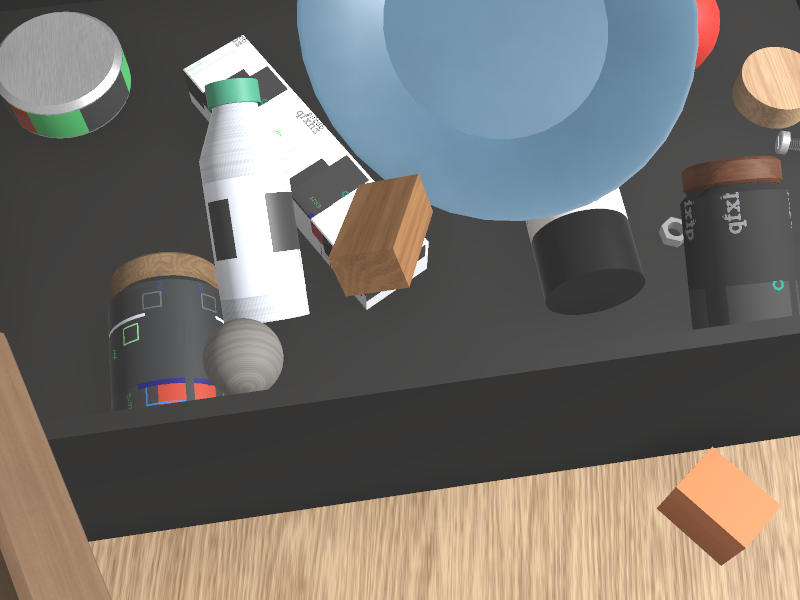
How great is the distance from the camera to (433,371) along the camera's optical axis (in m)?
0.45

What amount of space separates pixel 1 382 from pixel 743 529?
40.3 centimetres

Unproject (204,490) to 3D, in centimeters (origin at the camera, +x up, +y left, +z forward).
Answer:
(-9.7, 10.0, 53.0)

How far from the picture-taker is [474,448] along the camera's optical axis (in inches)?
21.12

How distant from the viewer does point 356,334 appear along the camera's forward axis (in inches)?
25.07

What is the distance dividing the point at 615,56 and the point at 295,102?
0.20m

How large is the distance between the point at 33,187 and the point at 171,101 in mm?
109

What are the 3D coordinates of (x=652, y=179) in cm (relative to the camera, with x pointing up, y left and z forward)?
(8.0, -16.7, 68.7)

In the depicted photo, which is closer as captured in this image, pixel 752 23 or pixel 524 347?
pixel 524 347

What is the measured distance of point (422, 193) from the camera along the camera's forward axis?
546 mm

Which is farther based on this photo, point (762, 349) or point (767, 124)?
point (767, 124)

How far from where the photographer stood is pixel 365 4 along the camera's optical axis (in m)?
0.57

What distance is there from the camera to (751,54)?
2.316ft

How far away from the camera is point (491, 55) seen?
58.2 centimetres

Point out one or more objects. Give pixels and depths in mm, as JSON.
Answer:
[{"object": "ball", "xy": [242, 357], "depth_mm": 535}, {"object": "jar", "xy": [738, 242], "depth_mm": 584}]

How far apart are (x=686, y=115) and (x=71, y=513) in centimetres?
55.5

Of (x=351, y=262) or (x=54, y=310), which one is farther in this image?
(x=54, y=310)

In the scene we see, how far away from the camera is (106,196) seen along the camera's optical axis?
678mm
